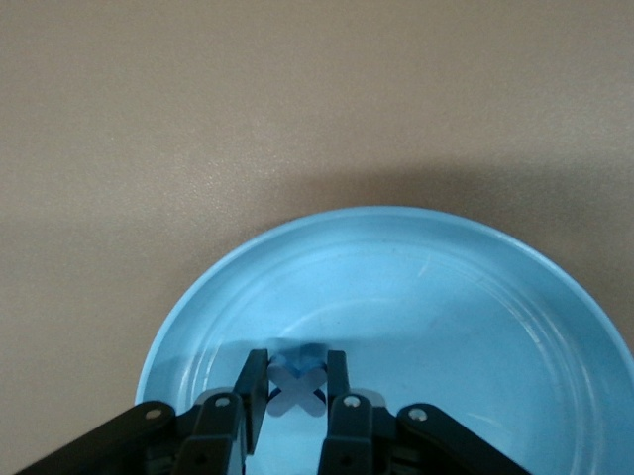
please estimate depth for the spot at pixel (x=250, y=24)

159 mm or so.

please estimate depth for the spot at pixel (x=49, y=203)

176 mm or so.

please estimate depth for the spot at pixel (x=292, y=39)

158 mm or so.

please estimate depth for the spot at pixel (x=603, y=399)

148 mm or so.

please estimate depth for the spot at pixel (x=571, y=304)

141 mm or so.

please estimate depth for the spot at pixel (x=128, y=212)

174 mm or so.

